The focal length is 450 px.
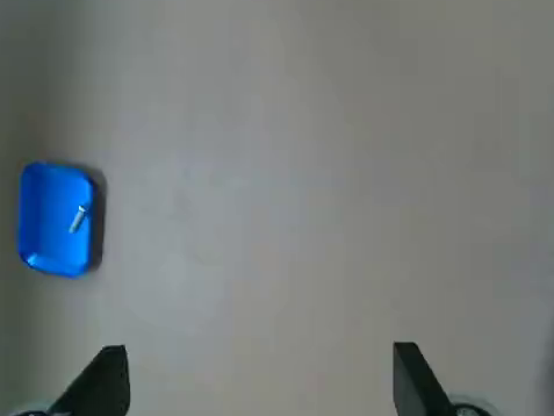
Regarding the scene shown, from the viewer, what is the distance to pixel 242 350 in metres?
0.409

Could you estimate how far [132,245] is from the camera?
1.434ft

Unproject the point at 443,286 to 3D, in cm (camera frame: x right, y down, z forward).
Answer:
(12.7, 6.0, 34.3)

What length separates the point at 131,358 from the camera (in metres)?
0.453

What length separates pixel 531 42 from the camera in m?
0.301

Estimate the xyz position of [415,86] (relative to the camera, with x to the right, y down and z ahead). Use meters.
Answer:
(0.104, -0.091, 0.332)

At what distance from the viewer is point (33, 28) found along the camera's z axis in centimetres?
45.0

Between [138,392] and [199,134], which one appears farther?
[138,392]

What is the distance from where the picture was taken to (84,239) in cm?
44.5

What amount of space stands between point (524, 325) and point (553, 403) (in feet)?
0.195

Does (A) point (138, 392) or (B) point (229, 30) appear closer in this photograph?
(B) point (229, 30)

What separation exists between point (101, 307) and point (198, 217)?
147mm

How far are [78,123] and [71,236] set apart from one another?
112 millimetres

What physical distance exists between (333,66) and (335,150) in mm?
66

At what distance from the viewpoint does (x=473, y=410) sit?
0.097m

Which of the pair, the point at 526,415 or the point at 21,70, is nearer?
the point at 526,415

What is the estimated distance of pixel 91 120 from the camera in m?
0.438

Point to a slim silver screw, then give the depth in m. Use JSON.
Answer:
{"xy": [80, 216], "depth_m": 0.439}
